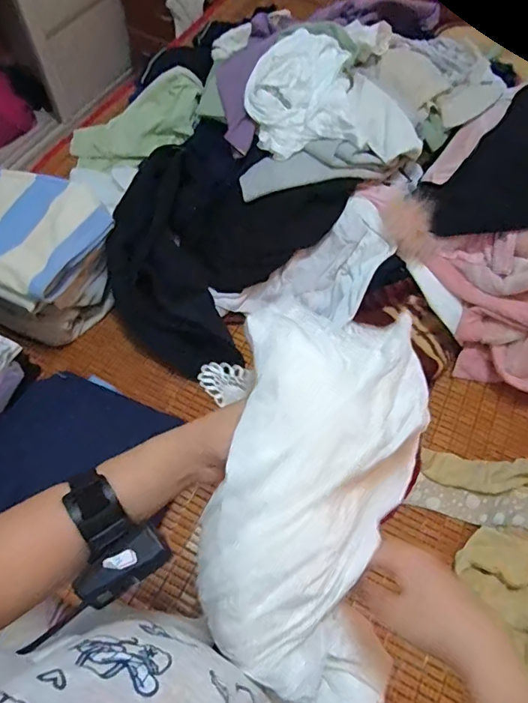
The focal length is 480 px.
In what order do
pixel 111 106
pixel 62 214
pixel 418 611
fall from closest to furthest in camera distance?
pixel 418 611, pixel 62 214, pixel 111 106

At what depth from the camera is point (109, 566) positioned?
36.1 cm

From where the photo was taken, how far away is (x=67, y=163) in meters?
1.31

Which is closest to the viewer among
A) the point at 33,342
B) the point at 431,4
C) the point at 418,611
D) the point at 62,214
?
the point at 418,611

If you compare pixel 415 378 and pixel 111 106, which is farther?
pixel 111 106

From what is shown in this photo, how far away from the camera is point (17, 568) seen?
0.36 meters

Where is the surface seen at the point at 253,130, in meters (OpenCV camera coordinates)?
(-0.023, -0.464, 1.004)

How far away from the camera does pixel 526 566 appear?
0.79m

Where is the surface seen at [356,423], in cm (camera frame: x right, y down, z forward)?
(7.2, 5.6, 37.0)

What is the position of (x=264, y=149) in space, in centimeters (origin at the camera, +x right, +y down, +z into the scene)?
(0.1, -42.3, 100.4)

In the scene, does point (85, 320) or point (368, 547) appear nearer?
point (368, 547)

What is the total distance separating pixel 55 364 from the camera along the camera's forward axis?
38.77 inches

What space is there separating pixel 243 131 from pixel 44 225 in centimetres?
44.6

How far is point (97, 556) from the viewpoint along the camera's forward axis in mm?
367

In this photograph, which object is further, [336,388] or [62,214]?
[62,214]

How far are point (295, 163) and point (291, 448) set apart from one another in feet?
2.57

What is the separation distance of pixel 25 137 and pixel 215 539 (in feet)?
7.30

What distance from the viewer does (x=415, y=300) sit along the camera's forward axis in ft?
3.21

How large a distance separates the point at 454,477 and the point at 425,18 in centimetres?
112.0

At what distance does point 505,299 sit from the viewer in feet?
2.98

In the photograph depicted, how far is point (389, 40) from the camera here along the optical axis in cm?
103.6

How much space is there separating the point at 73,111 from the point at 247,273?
1654 millimetres

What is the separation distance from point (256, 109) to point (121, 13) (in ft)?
5.15
